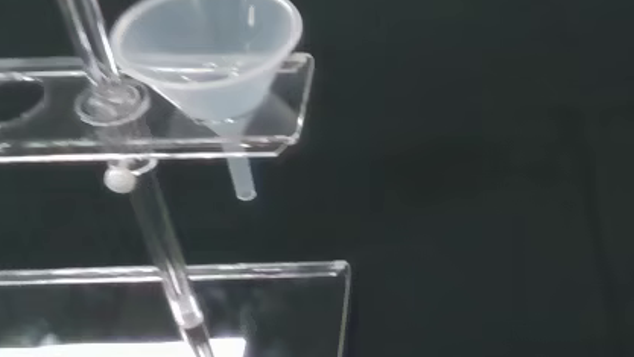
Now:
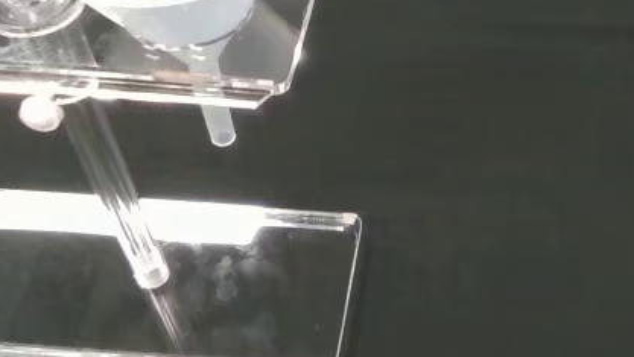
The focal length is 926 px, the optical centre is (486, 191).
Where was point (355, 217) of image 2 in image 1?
[344, 264]
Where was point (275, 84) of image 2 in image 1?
[287, 137]
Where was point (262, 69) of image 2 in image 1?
[275, 130]
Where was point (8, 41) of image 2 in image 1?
[94, 128]
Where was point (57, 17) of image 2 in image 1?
[129, 113]
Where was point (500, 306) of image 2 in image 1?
[462, 318]
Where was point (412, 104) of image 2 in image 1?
[382, 179]
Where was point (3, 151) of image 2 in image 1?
[61, 241]
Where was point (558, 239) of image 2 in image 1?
[504, 267]
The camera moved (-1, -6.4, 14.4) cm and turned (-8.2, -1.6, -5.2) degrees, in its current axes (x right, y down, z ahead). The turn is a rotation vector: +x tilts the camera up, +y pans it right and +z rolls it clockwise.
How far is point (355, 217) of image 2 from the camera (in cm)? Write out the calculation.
Same point in image 1: (344, 264)
Lens distortion: small
With the camera's turn undone = (344, 264) rotated by (8.2, 1.6, 5.2) degrees = (370, 119)
Shift in y = 119 − 217 = -98 px
Pixels from centre = 119 − 191 = -72 px
Depth = (focal length × move down − pixels from centre × move ahead) / shift = (926 × (-6.4) − (-72) × 14.4) / (-98) = (-5926.4 − (-1036.8)) / (-98) = -4889.6 / (-98) = 49.9 cm
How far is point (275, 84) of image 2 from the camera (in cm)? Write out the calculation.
Same point in image 1: (287, 137)
Lens distortion: small
With the camera's turn undone = (287, 137) rotated by (8.2, 1.6, 5.2) degrees = (322, -14)
Shift in y = -14 − 84 = -98 px
Pixels from centre = -14 − 191 = -205 px
Depth = (focal length × move down − pixels from centre × move ahead) / shift = (926 × (-6.4) − (-205) × 14.4) / (-98) = (-5926.4 − (-2952)) / (-98) = -2974.4 / (-98) = 30.4 cm
